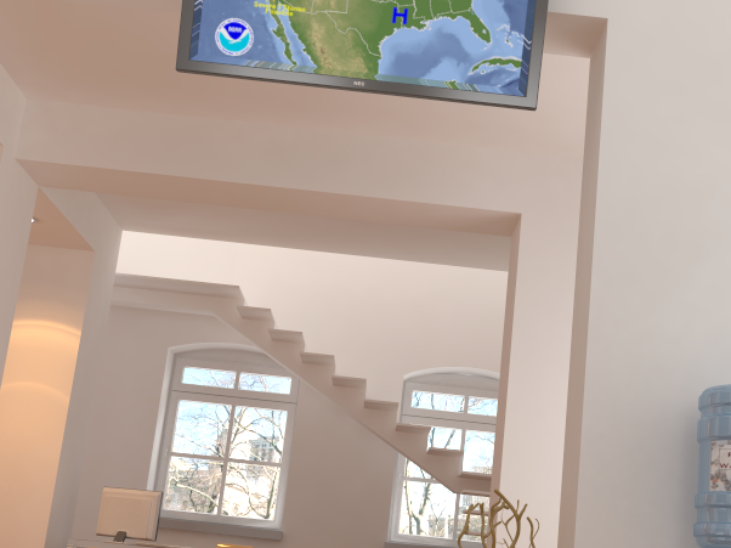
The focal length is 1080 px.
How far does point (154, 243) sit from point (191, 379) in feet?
7.65

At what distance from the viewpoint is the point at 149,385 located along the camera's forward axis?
10.4 metres

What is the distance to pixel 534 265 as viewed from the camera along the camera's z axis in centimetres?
658

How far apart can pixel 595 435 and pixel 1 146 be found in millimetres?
4263

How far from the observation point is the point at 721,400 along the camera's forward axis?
3534 millimetres

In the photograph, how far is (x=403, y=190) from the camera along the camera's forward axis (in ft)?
22.0

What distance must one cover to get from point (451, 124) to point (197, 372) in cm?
684

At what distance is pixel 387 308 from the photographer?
10570 mm

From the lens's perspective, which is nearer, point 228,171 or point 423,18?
point 423,18

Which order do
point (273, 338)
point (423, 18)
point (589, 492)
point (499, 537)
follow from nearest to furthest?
point (589, 492) → point (423, 18) → point (499, 537) → point (273, 338)

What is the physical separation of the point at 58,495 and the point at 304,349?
99.2 inches

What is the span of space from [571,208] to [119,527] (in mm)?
4231

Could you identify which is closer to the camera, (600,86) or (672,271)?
(672,271)

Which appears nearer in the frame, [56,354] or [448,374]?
[56,354]

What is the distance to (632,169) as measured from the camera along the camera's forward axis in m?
4.14

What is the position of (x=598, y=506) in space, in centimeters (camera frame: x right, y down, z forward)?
(83, 83, 380)

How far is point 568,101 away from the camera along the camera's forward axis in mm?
5991

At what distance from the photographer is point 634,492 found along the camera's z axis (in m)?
3.81

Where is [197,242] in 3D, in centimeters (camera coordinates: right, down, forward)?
(-166, -31, 1074)

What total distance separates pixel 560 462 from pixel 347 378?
10.7 feet

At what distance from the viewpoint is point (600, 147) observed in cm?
416

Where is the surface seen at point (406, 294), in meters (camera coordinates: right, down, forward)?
(0.40, 0.21, 10.61)

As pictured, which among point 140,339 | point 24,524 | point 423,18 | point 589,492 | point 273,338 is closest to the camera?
point 589,492
